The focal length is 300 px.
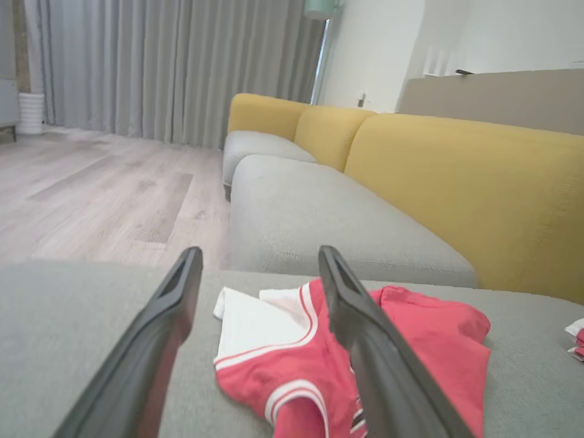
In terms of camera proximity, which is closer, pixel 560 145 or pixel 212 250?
pixel 560 145

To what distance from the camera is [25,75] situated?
228.0 centimetres

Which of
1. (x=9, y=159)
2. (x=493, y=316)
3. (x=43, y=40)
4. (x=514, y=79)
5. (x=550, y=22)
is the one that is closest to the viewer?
(x=493, y=316)

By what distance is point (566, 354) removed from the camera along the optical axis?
0.401 metres

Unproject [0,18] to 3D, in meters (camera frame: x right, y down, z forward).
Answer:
(-2.391, -1.676, 2.150)

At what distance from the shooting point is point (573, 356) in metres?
0.402

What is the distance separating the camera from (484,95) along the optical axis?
1300mm

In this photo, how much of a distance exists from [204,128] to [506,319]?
3430mm

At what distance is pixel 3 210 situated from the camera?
3.726 ft

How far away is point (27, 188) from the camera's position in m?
1.394

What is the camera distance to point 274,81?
340.7 centimetres

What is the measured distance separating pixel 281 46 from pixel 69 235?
3053 millimetres

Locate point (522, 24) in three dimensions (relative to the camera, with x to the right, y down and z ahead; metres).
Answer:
(1.071, -0.905, 1.474)

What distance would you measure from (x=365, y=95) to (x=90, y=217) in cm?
197.6

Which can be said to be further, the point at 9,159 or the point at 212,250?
the point at 9,159

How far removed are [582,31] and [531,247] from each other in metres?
1.105

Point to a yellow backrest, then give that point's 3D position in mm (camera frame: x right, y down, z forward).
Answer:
(478,183), at (507, -96, 866)

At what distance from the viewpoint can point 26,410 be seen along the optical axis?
18.4 centimetres
